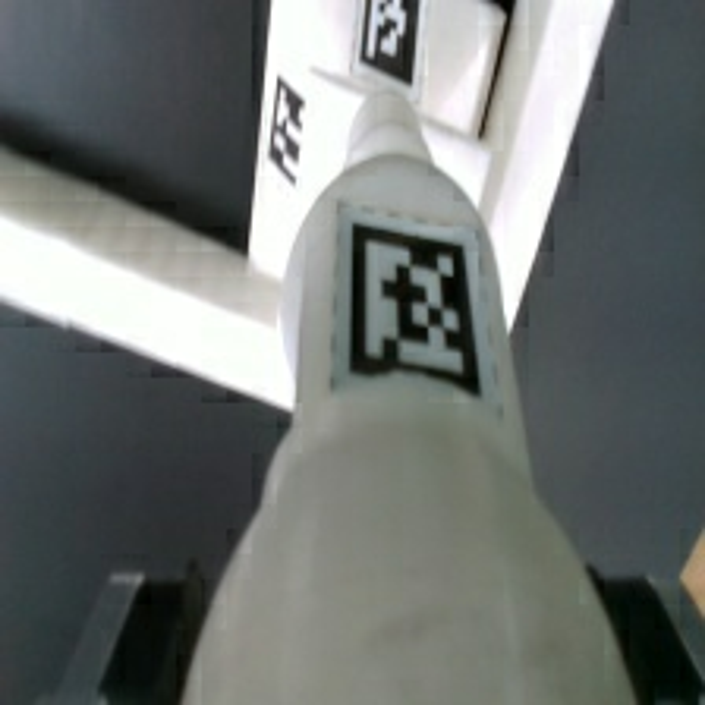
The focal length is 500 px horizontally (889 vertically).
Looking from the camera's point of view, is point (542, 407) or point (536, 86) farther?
point (542, 407)

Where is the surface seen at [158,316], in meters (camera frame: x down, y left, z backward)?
(-0.007, 0.082, -0.205)

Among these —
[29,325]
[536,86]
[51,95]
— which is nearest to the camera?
[536,86]

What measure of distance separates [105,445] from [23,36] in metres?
0.113

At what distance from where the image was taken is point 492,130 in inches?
7.73

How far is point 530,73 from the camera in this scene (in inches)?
6.84

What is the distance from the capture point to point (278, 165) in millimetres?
204

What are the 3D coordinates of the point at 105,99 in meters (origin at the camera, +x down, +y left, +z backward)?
(-0.056, 0.101, -0.200)

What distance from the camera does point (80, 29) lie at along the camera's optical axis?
192 millimetres

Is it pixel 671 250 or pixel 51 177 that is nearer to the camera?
pixel 51 177

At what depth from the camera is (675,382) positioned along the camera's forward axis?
0.836ft

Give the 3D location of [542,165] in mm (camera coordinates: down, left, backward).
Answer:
(-37, -67, -181)

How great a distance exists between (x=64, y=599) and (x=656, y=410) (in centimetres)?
33.0

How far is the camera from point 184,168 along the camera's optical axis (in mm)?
211

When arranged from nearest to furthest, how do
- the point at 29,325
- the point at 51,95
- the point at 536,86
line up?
the point at 536,86 < the point at 51,95 < the point at 29,325

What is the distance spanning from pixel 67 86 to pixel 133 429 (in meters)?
0.097

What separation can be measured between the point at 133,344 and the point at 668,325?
24.9cm

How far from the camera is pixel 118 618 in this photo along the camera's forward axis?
0.086 metres

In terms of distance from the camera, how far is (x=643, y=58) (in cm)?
20.4

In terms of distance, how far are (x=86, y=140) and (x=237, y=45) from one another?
68 millimetres

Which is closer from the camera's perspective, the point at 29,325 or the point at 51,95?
the point at 51,95

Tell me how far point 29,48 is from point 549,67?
195 millimetres

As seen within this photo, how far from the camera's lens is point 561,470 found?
270 mm
